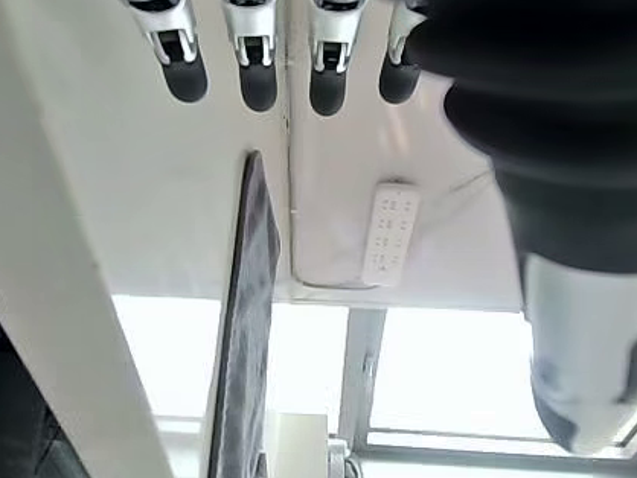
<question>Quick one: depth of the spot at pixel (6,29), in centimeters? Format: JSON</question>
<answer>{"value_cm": 11.1}</answer>
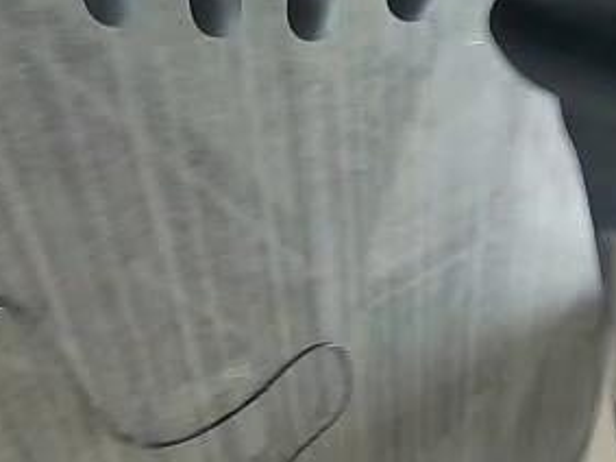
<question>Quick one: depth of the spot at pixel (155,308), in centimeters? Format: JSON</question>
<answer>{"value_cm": 92.1}</answer>
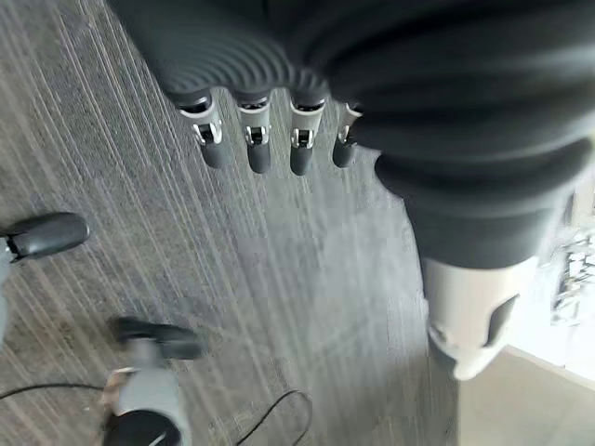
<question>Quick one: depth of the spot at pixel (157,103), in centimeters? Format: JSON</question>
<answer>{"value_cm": 56.6}</answer>
